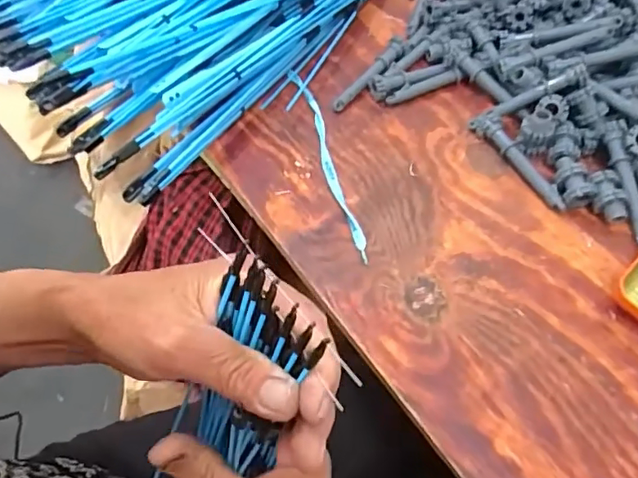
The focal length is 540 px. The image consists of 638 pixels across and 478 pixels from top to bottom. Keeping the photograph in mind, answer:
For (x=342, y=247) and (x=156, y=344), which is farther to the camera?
(x=342, y=247)

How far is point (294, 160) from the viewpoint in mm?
448

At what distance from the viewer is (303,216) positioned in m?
0.42

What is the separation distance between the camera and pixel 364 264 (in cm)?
39.5

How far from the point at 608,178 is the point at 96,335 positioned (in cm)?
36.5

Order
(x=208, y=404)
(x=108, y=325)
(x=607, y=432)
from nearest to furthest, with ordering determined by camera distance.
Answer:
(x=108, y=325) < (x=208, y=404) < (x=607, y=432)

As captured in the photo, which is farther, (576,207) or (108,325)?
(576,207)

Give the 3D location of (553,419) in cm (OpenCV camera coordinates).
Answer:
(14.3, 11.0, 33.3)

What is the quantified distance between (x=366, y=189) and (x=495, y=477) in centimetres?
22.0

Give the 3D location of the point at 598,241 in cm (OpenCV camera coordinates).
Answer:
(20.7, 0.2, 40.2)

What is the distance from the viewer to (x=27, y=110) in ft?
4.39

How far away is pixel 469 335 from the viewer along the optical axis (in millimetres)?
363

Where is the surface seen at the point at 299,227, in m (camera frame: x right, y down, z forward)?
(-0.015, -0.008, 0.413)

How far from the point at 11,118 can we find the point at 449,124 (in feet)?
4.31

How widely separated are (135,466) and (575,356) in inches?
14.37

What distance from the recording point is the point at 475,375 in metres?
0.35

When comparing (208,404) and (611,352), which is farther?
(611,352)

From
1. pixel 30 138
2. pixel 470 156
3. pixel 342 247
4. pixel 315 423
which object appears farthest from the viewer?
pixel 30 138

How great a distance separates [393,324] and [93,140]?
0.28m

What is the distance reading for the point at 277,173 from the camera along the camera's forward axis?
440 mm

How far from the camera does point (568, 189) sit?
41.0 centimetres

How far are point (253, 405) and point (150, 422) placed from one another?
356mm

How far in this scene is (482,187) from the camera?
430mm
